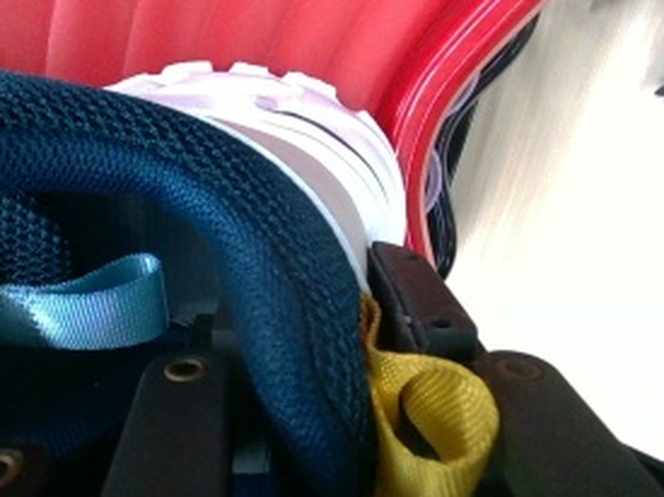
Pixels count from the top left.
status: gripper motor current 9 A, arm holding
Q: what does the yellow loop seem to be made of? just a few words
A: woven fabric webbing
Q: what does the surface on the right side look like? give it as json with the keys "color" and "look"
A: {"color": "pale beige", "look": "light wood grain, very bright in places"}
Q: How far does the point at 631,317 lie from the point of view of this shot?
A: about 0.456 metres
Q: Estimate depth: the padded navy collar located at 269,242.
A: about 0.074 metres
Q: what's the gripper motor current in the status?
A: the gripper motor current is 9 A.
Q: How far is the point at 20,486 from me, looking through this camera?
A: about 0.051 metres
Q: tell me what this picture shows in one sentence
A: a close-up of what looks like a navy mesh shoe with a white sole and a yellow fabric loop between dark gripper fingers, with a shiny red ridged object behind it.
